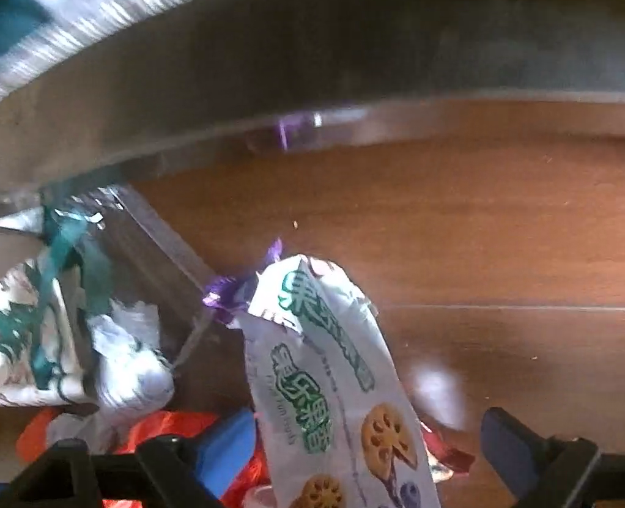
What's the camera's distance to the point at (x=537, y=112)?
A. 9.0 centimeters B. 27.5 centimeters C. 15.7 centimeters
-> C
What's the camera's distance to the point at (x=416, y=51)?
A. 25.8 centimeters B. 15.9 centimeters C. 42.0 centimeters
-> B
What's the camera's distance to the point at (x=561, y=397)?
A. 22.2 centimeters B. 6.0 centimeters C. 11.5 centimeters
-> A
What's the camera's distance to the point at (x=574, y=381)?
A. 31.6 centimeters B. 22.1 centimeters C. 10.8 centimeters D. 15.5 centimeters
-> B
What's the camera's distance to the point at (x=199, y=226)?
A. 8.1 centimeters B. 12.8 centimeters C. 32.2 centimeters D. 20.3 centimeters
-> C
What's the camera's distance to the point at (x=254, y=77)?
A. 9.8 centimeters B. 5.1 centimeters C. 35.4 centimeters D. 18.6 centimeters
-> D
